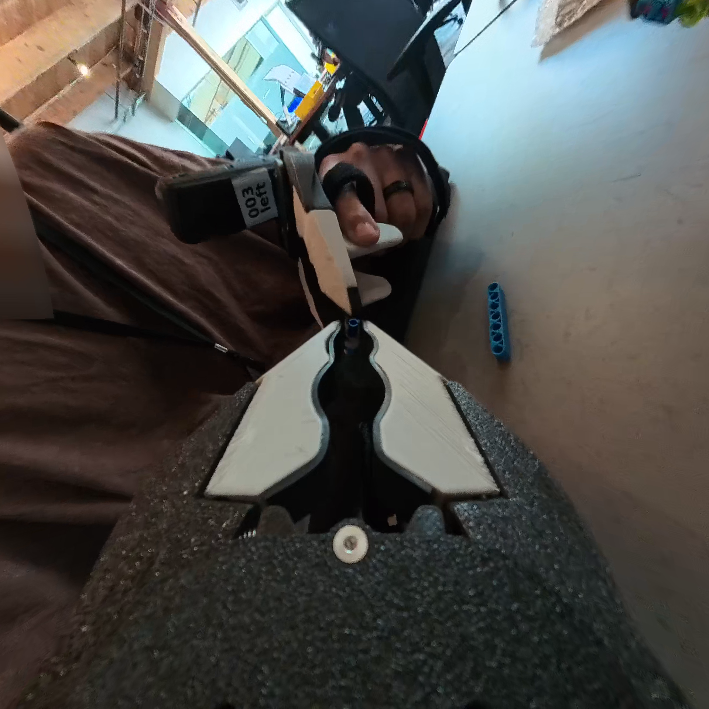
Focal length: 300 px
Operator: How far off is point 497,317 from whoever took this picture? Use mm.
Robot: 184
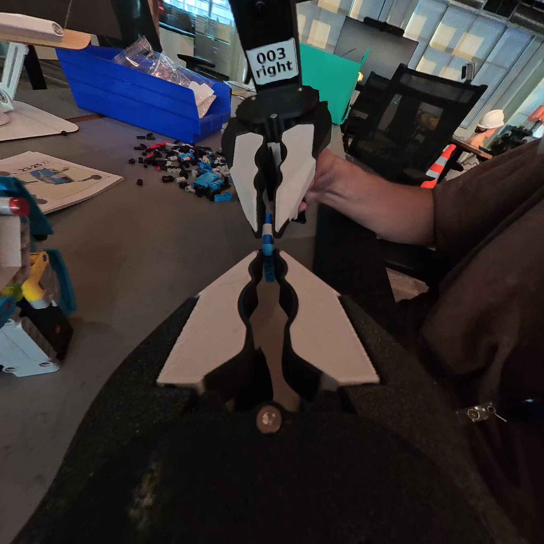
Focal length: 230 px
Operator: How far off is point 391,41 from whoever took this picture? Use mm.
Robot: 4320
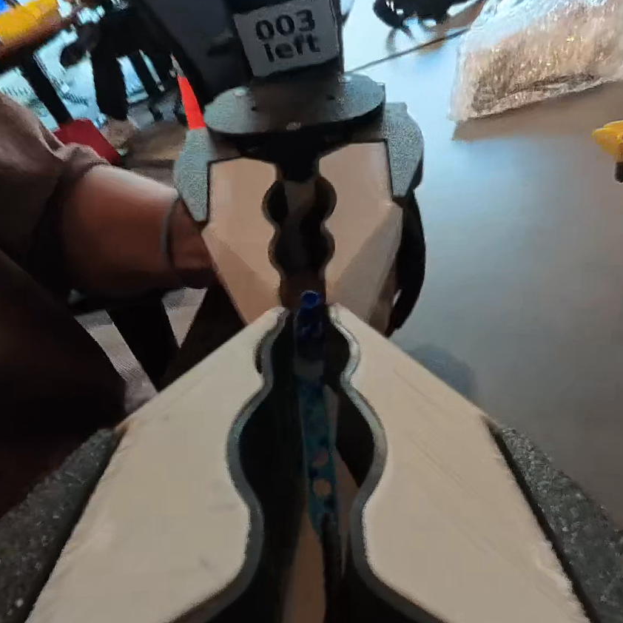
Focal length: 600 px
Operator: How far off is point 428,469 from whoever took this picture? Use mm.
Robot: 85
